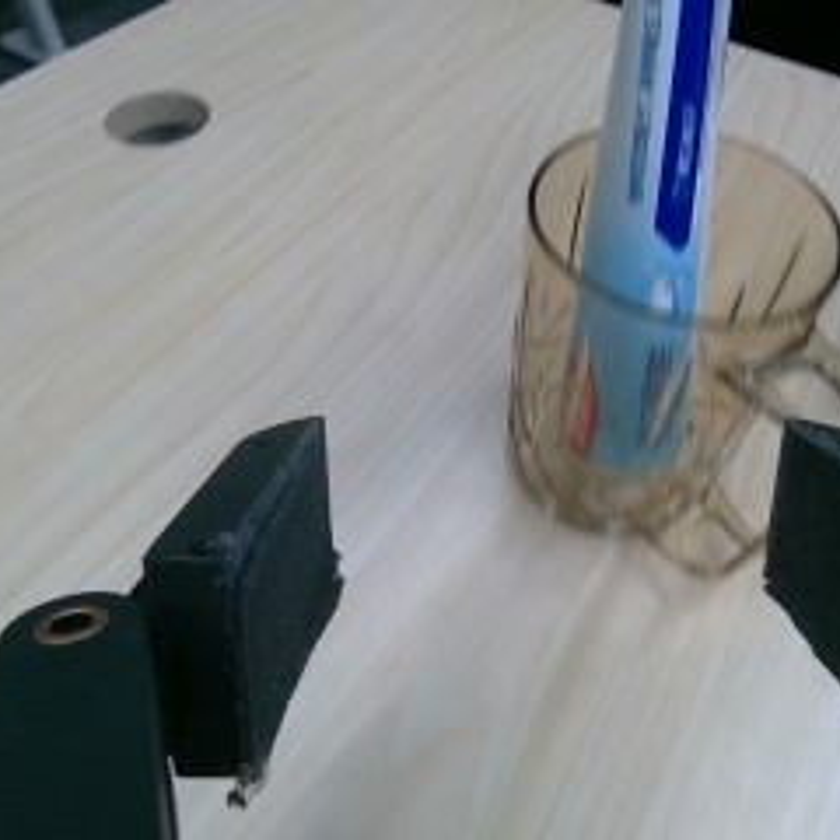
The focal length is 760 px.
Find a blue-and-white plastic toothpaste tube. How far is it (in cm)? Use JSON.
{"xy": [628, 376], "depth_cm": 18.7}
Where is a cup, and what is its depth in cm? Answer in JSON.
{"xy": [771, 369], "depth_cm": 18.3}
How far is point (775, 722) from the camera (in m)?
0.21
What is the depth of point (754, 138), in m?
0.39
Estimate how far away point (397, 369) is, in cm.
28.2
